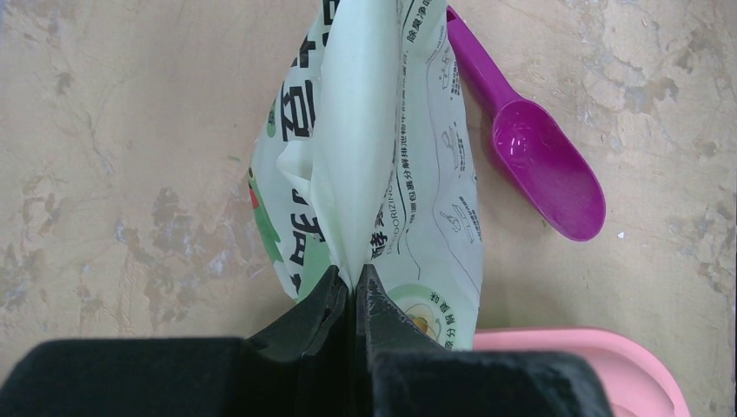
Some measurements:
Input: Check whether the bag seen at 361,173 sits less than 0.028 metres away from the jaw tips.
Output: No
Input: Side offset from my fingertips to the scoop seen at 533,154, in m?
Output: Right by 0.144 metres
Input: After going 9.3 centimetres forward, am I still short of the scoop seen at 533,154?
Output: Yes
